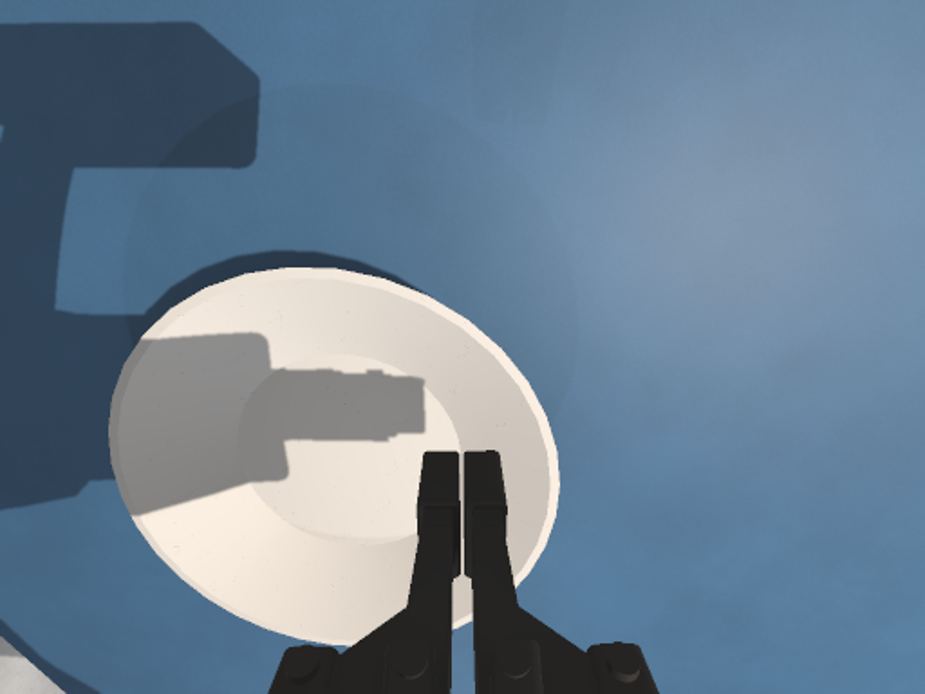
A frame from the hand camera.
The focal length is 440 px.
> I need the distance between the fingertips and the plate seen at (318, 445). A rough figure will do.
7 cm.
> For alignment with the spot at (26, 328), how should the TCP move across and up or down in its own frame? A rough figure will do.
15 cm left; 2 cm up.
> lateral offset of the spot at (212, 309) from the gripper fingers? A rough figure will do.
7 cm left.
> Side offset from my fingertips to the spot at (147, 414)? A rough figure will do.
10 cm left.
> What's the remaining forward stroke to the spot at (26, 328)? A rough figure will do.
5 cm.
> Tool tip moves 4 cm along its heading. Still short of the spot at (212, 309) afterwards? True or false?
False.
